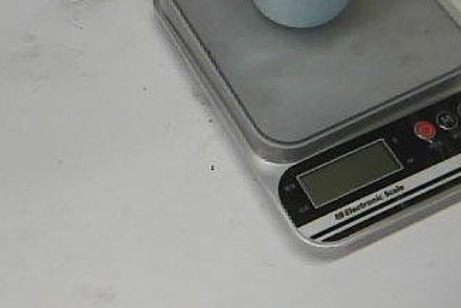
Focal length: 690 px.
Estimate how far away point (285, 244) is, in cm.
37.6
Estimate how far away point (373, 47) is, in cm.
38.7
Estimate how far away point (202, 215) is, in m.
0.384
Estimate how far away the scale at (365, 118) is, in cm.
39.9
